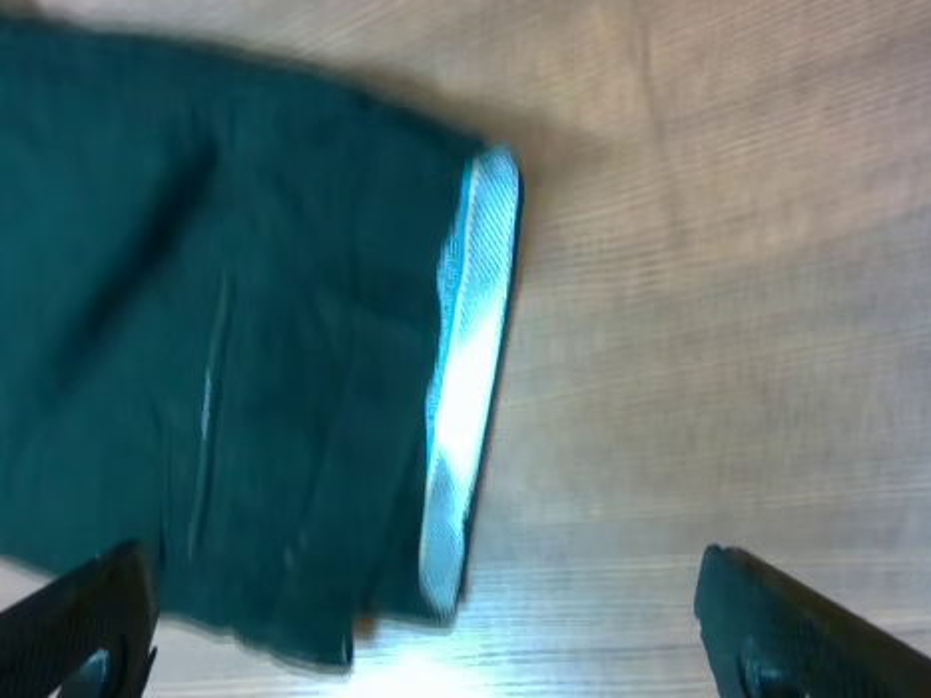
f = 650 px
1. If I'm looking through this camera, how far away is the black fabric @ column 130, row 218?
29.8 centimeters.
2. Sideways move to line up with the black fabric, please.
Left: 14.5 centimeters.
